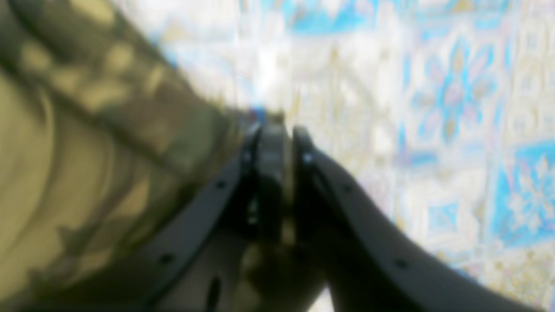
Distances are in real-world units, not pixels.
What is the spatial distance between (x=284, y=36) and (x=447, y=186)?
16.0 centimetres

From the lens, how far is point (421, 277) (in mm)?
53

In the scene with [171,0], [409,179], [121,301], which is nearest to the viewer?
[121,301]

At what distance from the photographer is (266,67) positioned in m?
0.161

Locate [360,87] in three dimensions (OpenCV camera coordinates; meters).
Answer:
(0.052, -0.043, 0.174)

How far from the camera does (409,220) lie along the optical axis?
20.5cm

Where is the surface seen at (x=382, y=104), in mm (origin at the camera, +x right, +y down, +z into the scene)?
(68, -33, 180)

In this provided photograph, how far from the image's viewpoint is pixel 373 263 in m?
0.058

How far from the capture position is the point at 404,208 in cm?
20.2

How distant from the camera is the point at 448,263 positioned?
8.73 inches

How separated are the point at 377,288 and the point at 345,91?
13.6cm

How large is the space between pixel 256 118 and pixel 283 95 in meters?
0.021

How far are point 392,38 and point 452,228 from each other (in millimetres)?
152

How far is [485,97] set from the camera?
196 millimetres

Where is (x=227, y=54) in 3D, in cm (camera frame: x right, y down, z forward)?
(-2.7, -5.6, 15.5)

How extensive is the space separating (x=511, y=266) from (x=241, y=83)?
0.273 m

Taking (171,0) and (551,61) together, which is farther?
(551,61)

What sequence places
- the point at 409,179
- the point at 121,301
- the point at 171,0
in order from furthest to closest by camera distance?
1. the point at 409,179
2. the point at 171,0
3. the point at 121,301

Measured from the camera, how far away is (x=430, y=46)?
0.583ft

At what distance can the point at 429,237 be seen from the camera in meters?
0.212

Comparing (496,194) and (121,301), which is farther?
(496,194)

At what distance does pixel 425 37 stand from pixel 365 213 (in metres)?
0.153
